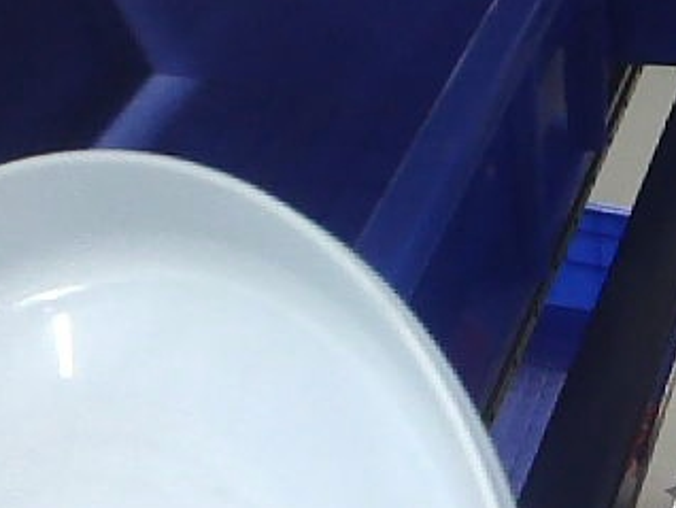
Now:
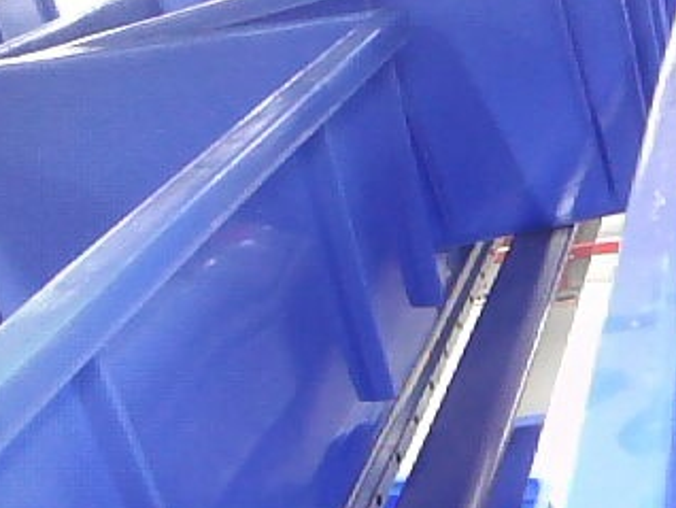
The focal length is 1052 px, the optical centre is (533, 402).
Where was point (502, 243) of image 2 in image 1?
[675, 60]
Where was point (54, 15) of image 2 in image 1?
out of view
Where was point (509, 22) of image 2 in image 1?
out of view
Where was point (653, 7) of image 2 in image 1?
out of view
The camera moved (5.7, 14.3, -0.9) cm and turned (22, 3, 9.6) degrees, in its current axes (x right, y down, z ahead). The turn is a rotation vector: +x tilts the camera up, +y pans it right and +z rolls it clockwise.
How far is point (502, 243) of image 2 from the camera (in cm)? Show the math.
Match in image 1: (675, 60)
Lens distortion: small
With the camera's turn undone = (675, 60) rotated by (-22, -3, -9.6) degrees = (590, 461)
Shift in y = 461 - 243 = 218 px
Pixels from centre = 461 - 402 = 59 px
Depth = (focal length * move down - pixels from centre * move ahead) / shift = (1052 * 14.3 - 59 * (-0.9)) / 218 = (15043.6 - (-53.1)) / 218 = 15096.7 / 218 = 69.3 cm
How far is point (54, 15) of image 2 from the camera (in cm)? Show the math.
Match in image 1: out of view, so can't triangulate
Depth ≈ 94.7 cm
